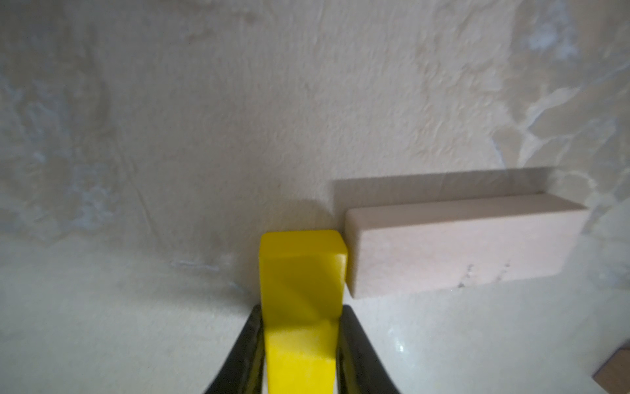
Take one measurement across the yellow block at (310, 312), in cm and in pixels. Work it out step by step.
Actual size ≈ 2.8 cm
Edge pixels: (262, 312), (341, 312)
Size in pixels = 341 - 262 = 79 px
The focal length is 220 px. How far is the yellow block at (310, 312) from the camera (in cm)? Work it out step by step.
Distance = focal length · actual size / size in pixels = 220 · 2.8 / 79 = 7.8 cm
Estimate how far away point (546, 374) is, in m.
0.150
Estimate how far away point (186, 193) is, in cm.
7.4
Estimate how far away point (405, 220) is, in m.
0.077
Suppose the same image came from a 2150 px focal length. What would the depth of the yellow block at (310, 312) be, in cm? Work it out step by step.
Distance = focal length · actual size / size in pixels = 2150 · 2.8 / 79 = 76.2 cm
